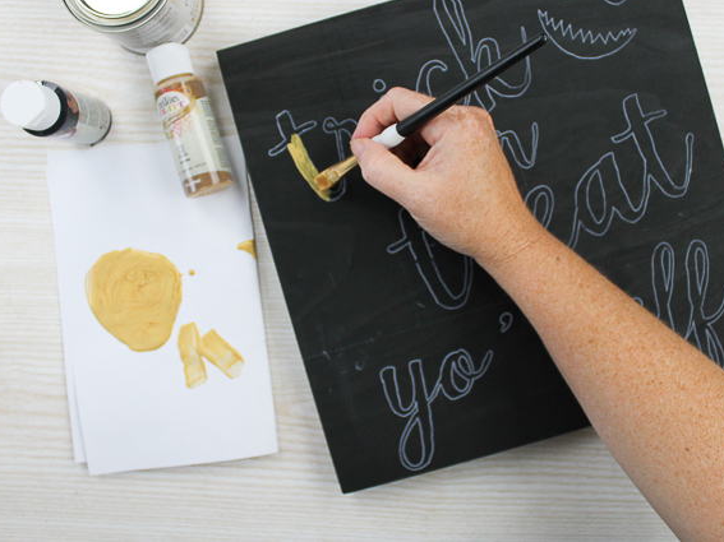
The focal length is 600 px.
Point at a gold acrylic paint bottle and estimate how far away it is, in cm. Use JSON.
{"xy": [188, 121], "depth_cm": 40.2}
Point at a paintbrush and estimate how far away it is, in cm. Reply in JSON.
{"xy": [434, 107], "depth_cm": 34.2}
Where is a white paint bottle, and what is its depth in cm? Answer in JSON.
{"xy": [55, 112], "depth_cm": 37.8}
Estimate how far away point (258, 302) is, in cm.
43.5
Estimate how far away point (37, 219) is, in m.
0.441
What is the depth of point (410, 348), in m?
0.414
